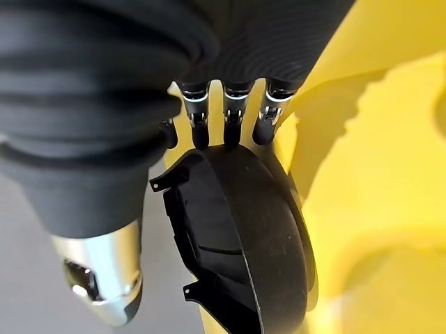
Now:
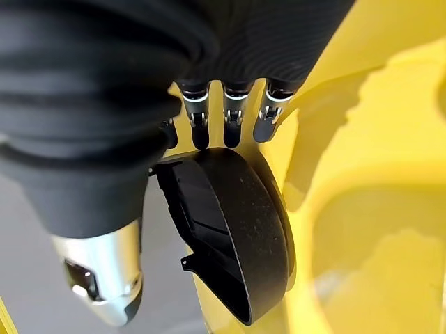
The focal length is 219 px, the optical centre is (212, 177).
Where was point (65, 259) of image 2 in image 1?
on the gripper
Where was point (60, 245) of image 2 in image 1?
on the gripper
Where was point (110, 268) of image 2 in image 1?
on the gripper
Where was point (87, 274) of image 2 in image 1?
on the gripper
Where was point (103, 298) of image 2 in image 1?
on the gripper
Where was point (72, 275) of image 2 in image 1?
on the gripper
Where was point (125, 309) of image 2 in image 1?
on the gripper
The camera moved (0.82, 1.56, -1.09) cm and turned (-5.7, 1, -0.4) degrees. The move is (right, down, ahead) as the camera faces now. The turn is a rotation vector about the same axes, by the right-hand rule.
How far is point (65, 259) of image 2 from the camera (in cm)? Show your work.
Match in image 1: it moves with the camera, so can't triangulate
Depth by eye ~ 7.0 cm
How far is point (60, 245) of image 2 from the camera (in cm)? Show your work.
Match in image 1: it moves with the camera, so can't triangulate
Depth by eye ~ 6.6 cm
